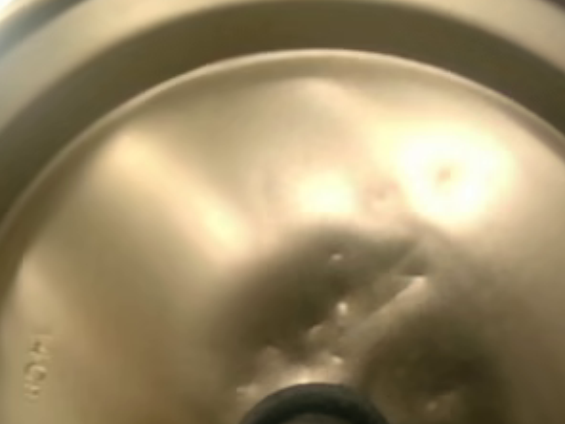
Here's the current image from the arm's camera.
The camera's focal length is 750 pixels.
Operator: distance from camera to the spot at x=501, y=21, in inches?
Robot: Approximately 5.6 in
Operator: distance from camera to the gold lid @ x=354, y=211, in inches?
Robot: Approximately 5.8 in
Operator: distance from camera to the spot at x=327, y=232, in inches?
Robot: Approximately 5.8 in
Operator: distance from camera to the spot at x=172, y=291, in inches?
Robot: Approximately 6.0 in
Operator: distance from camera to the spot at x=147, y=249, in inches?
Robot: Approximately 6.0 in
